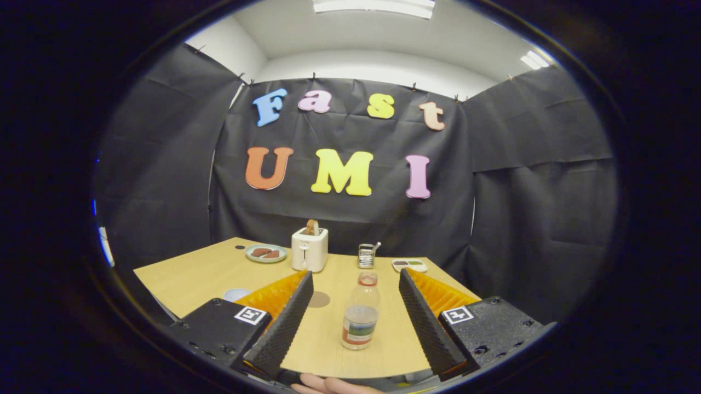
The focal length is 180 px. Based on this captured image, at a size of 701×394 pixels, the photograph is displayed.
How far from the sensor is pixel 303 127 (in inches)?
40.22

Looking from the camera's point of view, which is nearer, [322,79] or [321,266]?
[321,266]

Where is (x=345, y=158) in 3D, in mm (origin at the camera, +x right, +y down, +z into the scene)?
(-57, -299, 1017)

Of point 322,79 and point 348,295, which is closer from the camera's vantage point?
point 348,295

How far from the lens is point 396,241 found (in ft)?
3.254

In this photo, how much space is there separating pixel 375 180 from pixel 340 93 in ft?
2.598

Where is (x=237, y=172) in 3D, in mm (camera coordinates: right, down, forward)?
(-781, -239, 984)

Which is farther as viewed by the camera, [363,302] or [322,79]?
[322,79]

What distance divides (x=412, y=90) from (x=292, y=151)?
105.5 cm

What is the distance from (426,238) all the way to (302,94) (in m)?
1.423

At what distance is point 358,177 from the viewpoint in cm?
100.8

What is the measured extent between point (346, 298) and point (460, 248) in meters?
0.892

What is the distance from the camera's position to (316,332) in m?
0.292

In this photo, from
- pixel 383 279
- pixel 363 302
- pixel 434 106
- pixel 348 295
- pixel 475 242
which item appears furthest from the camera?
pixel 434 106

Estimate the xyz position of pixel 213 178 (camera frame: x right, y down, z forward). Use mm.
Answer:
(-995, -200, 951)

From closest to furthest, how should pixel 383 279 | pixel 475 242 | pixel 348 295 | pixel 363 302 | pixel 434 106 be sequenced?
1. pixel 363 302
2. pixel 348 295
3. pixel 383 279
4. pixel 475 242
5. pixel 434 106

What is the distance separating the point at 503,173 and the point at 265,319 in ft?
3.921

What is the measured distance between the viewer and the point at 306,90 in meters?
1.048

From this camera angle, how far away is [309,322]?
32.8 centimetres

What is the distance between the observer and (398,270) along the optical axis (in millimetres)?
686

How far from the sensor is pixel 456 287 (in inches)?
20.27

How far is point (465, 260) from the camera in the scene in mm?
991

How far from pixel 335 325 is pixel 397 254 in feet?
2.359
